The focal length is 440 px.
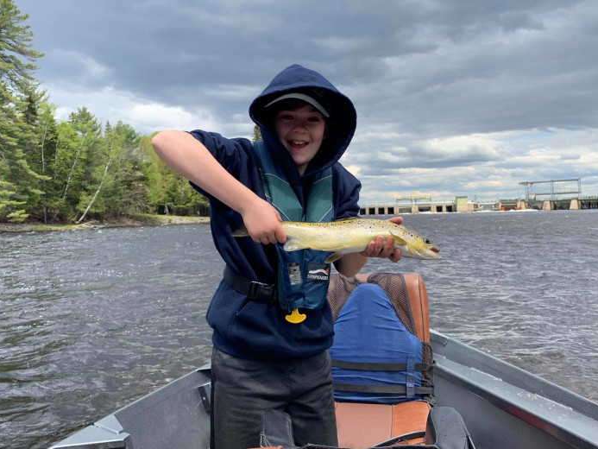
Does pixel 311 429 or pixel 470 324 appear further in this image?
pixel 470 324

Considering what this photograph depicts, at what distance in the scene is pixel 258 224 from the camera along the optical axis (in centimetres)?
213

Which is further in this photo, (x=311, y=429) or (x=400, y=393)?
(x=400, y=393)

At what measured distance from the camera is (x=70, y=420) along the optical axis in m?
7.00

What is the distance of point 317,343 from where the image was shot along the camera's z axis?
2505 millimetres

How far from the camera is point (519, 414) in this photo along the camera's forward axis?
142 inches

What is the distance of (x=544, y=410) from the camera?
350cm

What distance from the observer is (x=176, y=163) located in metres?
2.12

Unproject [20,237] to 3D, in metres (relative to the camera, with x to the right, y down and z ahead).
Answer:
(-30.53, 1.36, 47.95)

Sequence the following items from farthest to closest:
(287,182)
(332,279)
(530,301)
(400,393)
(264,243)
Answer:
(530,301) → (332,279) → (400,393) → (287,182) → (264,243)

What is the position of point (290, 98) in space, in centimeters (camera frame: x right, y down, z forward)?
(-5, -70, 249)

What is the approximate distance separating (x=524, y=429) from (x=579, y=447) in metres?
0.57

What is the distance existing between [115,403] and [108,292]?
11.7 meters

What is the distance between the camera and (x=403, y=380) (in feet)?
15.2

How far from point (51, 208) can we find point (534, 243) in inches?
2596

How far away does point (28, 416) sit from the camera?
7.07 meters

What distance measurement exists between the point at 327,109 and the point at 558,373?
9275mm

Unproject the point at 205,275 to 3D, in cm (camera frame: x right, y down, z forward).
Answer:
(-486, 263, 2304)

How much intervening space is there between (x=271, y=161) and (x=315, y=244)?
1.82 ft

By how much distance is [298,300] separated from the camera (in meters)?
2.41

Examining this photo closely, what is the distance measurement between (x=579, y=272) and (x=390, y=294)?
22.5m

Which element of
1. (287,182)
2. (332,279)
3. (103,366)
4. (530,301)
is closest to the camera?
(287,182)

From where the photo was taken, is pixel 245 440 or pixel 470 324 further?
pixel 470 324
